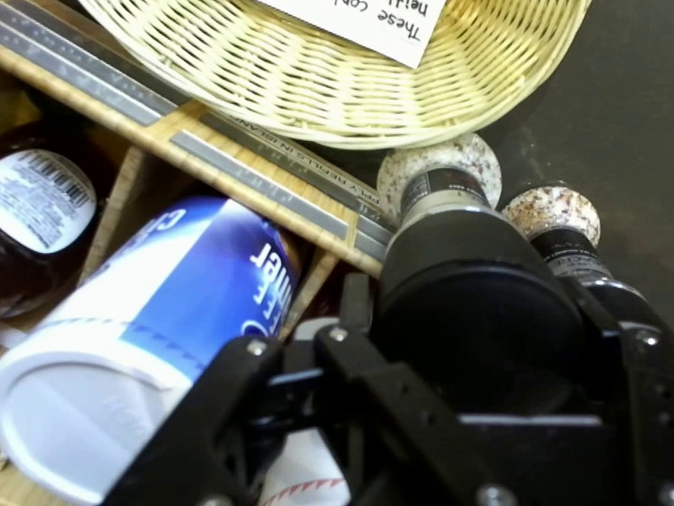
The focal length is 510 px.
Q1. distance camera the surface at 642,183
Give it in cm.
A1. Close to 28.6 centimeters.

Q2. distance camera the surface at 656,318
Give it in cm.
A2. Close to 19.3 centimeters.

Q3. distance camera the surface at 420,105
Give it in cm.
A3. Close to 24.4 centimeters.

